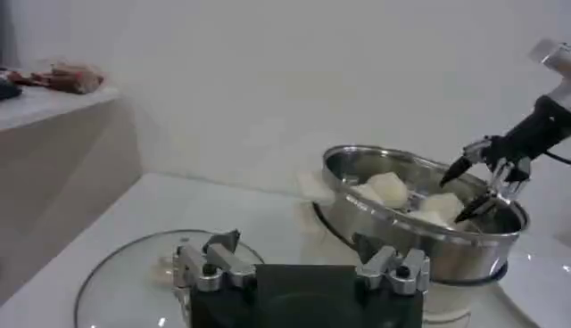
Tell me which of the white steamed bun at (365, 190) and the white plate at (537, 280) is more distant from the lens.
The white plate.
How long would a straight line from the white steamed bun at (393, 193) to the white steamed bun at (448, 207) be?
Approximately 8.3 centimeters.
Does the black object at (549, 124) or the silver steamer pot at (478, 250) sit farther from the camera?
The black object.
